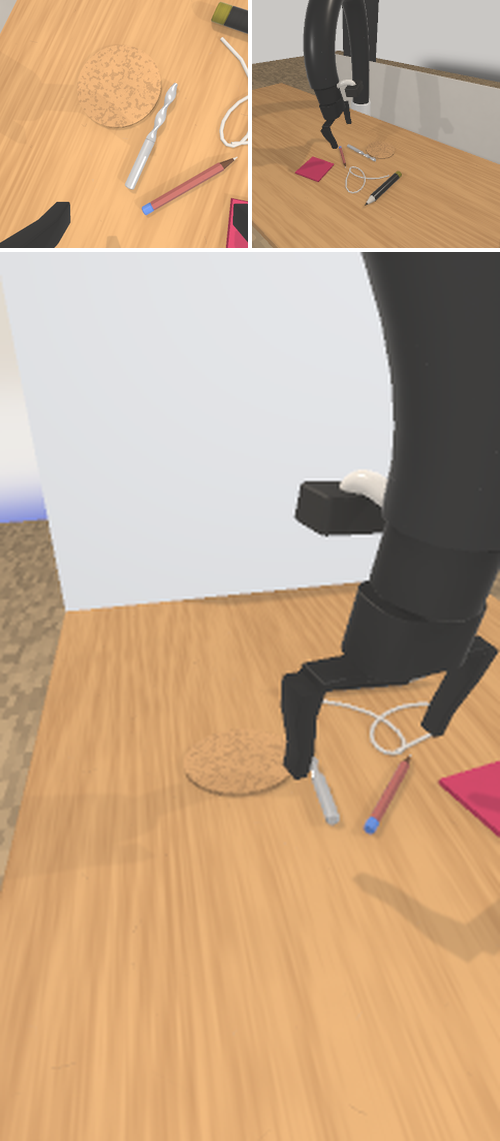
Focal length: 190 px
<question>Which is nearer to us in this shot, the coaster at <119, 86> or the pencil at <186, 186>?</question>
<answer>the pencil</answer>
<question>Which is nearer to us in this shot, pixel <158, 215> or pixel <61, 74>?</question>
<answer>pixel <158, 215></answer>
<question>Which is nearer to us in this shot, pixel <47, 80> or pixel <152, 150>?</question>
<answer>pixel <152, 150></answer>
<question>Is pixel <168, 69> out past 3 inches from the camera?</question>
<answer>yes</answer>
